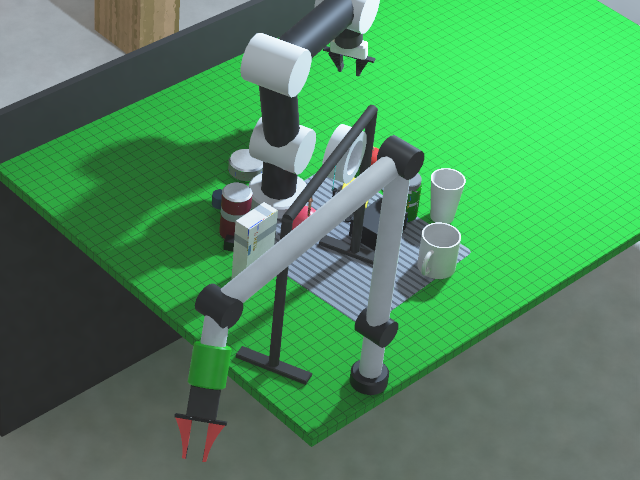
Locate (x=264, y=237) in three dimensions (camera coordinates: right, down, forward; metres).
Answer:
(-0.117, -0.005, 3.890)

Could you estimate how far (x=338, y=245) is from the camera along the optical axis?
404.8 cm

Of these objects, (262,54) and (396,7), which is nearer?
(262,54)

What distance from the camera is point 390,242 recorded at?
136.87 inches

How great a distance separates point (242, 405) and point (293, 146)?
3.676 ft

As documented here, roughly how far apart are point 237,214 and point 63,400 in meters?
1.103

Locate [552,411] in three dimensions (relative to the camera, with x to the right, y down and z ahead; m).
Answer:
(0.629, 0.464, 4.984)

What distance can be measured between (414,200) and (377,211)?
8.7 centimetres

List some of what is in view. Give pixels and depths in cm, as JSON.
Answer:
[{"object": "cup", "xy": [445, 194], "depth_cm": 408.4}]

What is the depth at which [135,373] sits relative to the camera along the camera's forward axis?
195.33 inches

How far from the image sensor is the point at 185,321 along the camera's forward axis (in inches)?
151.31

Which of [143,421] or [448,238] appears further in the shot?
[143,421]

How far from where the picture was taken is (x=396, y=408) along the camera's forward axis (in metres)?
4.944

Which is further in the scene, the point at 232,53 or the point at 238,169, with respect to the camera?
the point at 232,53

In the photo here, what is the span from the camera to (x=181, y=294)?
3905 mm

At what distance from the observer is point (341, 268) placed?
4.010 m

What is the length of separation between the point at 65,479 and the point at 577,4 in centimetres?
182.6

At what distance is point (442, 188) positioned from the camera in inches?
160.46
